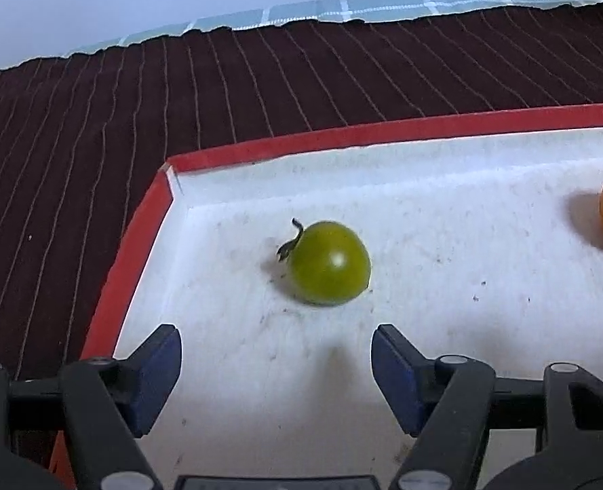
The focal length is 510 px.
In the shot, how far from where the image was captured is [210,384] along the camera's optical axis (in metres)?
0.198

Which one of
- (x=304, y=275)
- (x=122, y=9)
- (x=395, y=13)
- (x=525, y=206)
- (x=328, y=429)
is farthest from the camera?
(x=122, y=9)

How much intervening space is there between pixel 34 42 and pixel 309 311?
948 mm

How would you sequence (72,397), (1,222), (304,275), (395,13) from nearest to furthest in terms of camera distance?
1. (72,397)
2. (304,275)
3. (1,222)
4. (395,13)

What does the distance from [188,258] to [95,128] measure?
0.200 m

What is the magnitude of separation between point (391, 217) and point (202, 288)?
9.9 cm

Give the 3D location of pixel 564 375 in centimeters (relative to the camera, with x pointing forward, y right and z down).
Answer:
(9.0, 5.3, 2.7)

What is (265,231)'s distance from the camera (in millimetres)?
258

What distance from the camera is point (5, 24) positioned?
83.5 centimetres

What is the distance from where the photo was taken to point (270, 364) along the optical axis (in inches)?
7.95

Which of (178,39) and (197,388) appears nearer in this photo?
(197,388)

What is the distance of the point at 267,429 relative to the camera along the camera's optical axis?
0.593 ft

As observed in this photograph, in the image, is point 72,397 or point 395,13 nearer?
point 72,397

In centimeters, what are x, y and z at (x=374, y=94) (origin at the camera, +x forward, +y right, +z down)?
(35.0, 5.3, -10.7)

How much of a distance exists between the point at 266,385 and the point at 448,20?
0.383 metres

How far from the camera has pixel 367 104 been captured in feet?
1.117

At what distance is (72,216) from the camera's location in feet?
0.978

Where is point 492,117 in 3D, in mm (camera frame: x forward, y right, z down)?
(248, 101, -66)

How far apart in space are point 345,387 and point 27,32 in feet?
3.248

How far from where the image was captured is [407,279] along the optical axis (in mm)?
222

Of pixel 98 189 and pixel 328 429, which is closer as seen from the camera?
pixel 328 429

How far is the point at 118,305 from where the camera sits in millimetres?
202

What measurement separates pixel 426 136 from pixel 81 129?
11.08 inches
